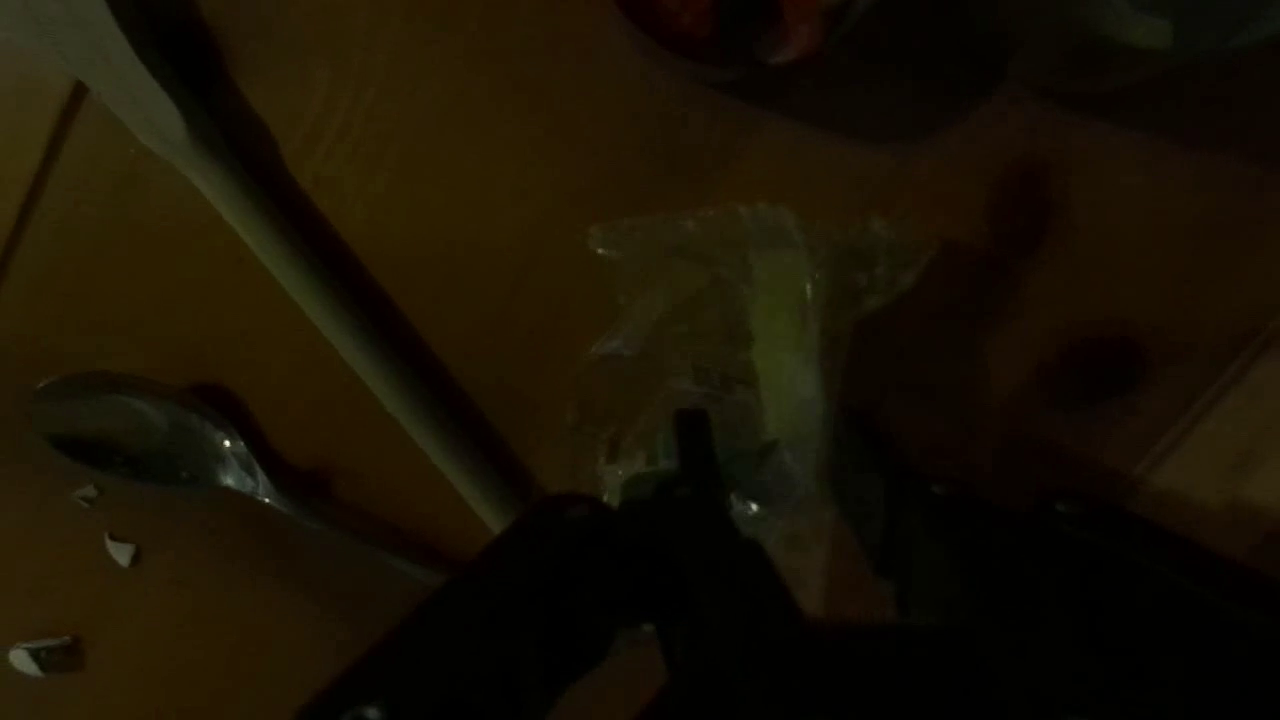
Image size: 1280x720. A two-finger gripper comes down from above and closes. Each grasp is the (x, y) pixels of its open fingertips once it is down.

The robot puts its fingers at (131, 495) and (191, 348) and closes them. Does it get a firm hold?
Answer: Yes

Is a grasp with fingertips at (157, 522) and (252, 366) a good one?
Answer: Yes

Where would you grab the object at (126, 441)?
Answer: [[154, 501], [218, 368]]

